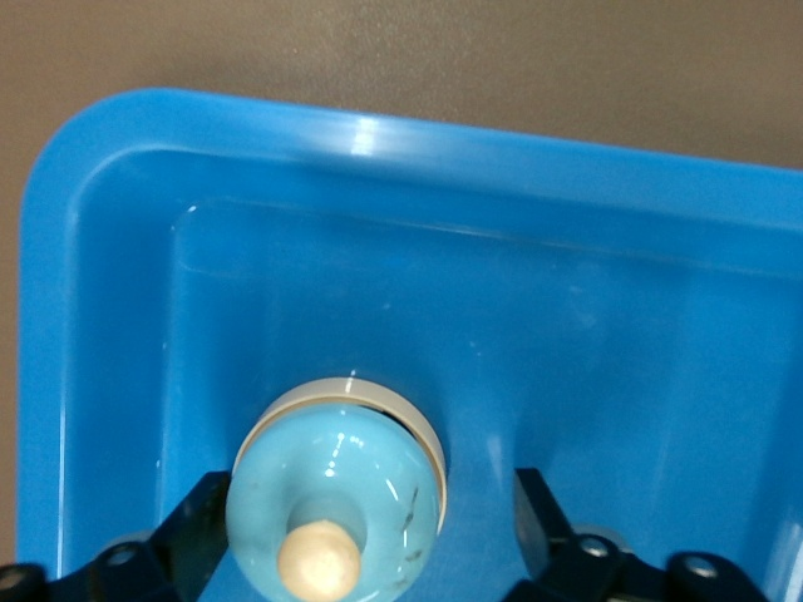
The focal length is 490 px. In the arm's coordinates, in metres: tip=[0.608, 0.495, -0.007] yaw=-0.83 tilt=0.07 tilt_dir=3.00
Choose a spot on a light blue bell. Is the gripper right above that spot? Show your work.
Light blue bell: pixel (335, 499)
Spot straight below the gripper: (372, 479)
Error right in the image ≈ -0.004 m
Error up in the image ≈ 0.019 m, ignoring height (the point only appears below the landing spot because of the viewpoint)
Image right, in the arm's axes = (cos(yaw), sin(yaw)) = (cos(-0.83), sin(-0.83)) = (0.675, -0.738)
Image up, in the arm's axes = (-sin(yaw), cos(yaw)) = (0.738, 0.675)
Move = error right · image right + error up · image up = -0.004 · (0.675, -0.738) + 0.019 · (0.738, 0.675) = (0.011, 0.016) m
Target = tip + move = (0.608, 0.495) + (0.011, 0.016) = (0.619, 0.511) m
Distance to move = √(0.011² + 0.016²) = 0.019 m
Lined up (within 0.02 m)? 0.019 < 0.02, so yes
